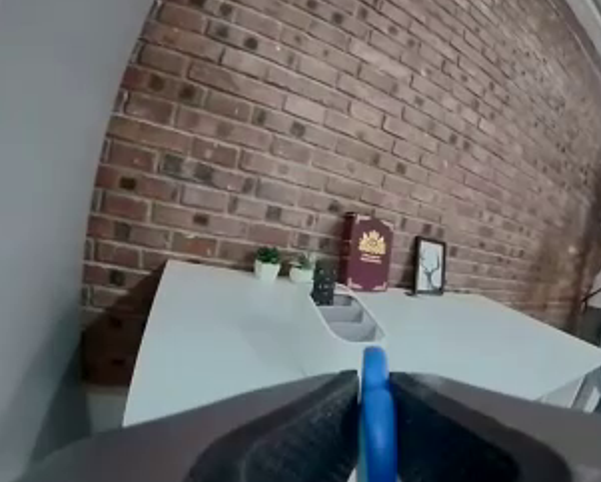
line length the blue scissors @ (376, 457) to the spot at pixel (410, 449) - 1.2 centimeters
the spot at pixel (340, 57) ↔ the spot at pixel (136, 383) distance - 89.1 centimeters
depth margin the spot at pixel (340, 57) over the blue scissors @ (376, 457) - 70.9 centimeters
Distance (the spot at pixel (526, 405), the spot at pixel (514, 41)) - 162.5 centimeters
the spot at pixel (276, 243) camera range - 86.5 centimeters
